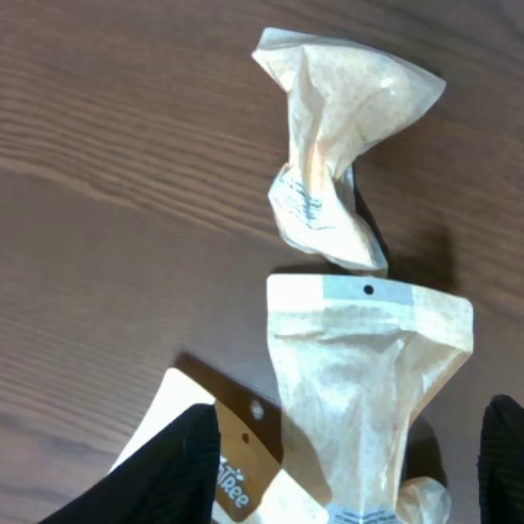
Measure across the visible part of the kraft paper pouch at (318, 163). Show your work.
Actual size ≈ 15.5 cm
Edges: (292, 244), (356, 45)
Size in the image = √((356 - 292)² + (244 - 45)²) = 209 px
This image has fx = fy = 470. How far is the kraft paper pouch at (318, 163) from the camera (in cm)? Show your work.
Depth = focal length · actual size / size in the image = 470 · 15.5 / 209 = 34.9 cm
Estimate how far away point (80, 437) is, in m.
0.37
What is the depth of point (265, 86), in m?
0.39
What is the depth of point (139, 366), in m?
0.38
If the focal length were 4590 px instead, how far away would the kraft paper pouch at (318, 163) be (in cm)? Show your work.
Depth = focal length · actual size / size in the image = 4590 · 15.5 / 209 = 340.4 cm
